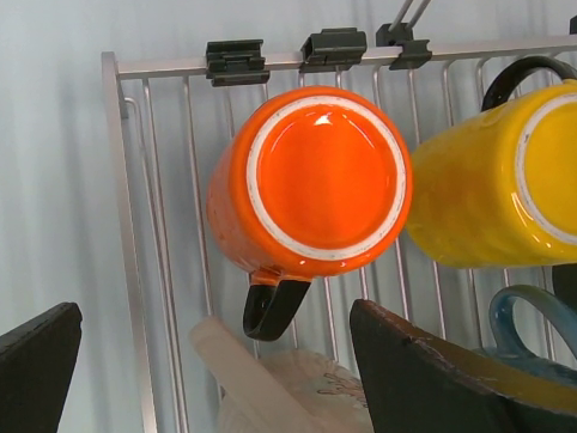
Between saying the dish rack at x=171, y=121 is on the photo's right and saying it is on the photo's left, which is accurate, the first or the second?
the second
From the viewpoint of someone looking back toward the camera, is the dish rack at x=171, y=121 on their right or left?
right
